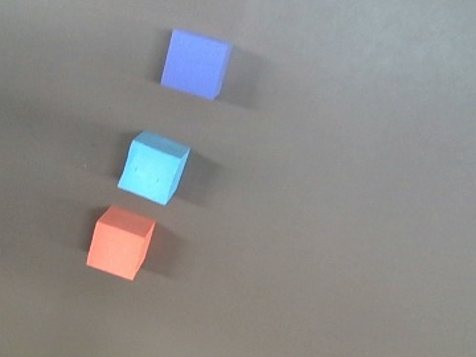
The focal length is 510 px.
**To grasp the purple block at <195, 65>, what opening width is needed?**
2.6in

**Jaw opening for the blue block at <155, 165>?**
2.6in

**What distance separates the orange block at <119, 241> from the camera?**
24.5in

